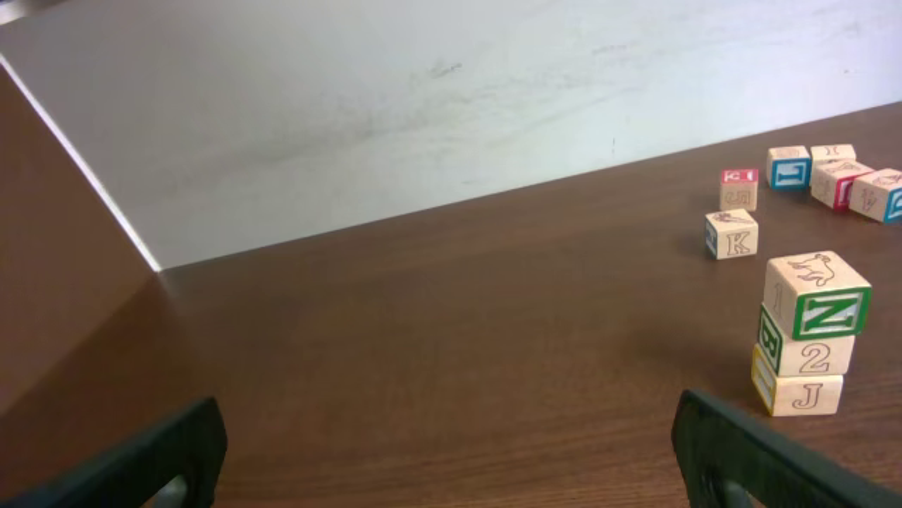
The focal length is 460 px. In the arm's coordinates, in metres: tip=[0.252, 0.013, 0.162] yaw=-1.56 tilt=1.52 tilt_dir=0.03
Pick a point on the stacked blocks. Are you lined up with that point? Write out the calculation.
Stacked blocks: at (808, 346)
Spot straight below the gripper: below the image
Error right in the image ≈ 0.152 m
Error up in the image ≈ 0.109 m
Image right, in the arm's axes = (cos(yaw), sin(yaw)) = (cos(-1.56), sin(-1.56)) = (0.011, -1.000)
Image up, in the arm's axes = (-sin(yaw), cos(yaw)) = (1.000, 0.011)
Move = error right × image right + error up × image up = 0.152 × (0.011, -1.000) + 0.109 × (1.000, 0.011) = (0.111, -0.151) m
Target = tip + move = (0.252, 0.013) + (0.111, -0.151) = (0.363, -0.138) m
Distance to move = √(0.111² + (-0.151)²) = 0.187 m
Lined up (within 0.02 m)? 0.187 ≥ 0.02, so no
